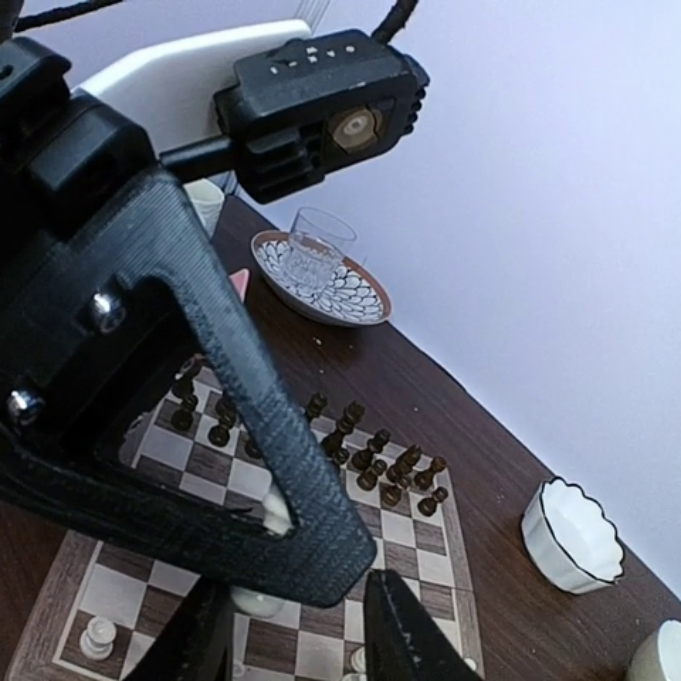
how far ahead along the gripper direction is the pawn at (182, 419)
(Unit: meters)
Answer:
0.217 meters from the fingertips.
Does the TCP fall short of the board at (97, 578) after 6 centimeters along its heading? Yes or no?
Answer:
yes
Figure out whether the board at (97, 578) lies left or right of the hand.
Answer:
Left.
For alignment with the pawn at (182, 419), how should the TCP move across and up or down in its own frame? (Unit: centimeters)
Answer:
In the gripper frame, pointing the fingers straight at the pawn at (182, 419) calls for a shift of 8.0 centimeters to the left and 9.9 centimeters down.
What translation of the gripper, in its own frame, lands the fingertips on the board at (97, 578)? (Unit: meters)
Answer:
It's 0.106 meters to the left, 0.119 meters down and 0.087 meters forward.
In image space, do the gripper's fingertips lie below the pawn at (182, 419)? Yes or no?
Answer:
Yes.
